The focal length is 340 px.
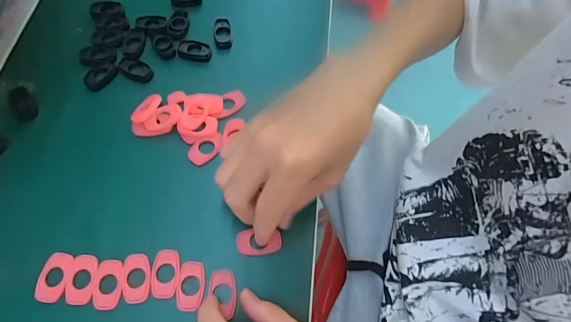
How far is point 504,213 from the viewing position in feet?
1.016

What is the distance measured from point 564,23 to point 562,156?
0.093 metres

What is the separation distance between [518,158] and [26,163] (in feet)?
1.297

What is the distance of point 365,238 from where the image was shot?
0.458 meters

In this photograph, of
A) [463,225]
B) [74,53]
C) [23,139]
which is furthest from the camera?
[463,225]

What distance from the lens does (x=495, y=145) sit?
30.5cm

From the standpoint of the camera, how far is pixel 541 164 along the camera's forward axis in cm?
27.5

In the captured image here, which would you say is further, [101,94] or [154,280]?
[101,94]

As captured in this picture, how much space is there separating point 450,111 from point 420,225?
229mm

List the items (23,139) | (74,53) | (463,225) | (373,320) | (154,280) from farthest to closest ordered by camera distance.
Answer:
(373,320)
(463,225)
(74,53)
(23,139)
(154,280)

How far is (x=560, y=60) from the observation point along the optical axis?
0.243 meters

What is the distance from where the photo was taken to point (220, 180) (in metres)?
0.227

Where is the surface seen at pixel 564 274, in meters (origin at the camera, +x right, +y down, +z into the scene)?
(0.205, 0.084, 0.262)

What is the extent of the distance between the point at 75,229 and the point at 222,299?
0.398 feet

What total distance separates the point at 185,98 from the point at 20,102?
5.51 inches

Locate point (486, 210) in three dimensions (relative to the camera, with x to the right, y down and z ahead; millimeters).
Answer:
(185, 45, 325)

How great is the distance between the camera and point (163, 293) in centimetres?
22.7

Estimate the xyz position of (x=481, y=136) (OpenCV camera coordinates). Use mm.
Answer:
(173, -21, 313)

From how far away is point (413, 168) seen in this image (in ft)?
1.276

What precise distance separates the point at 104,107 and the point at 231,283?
0.185 meters

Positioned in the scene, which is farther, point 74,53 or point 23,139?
point 74,53

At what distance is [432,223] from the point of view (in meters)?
0.361

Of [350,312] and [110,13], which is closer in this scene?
[110,13]
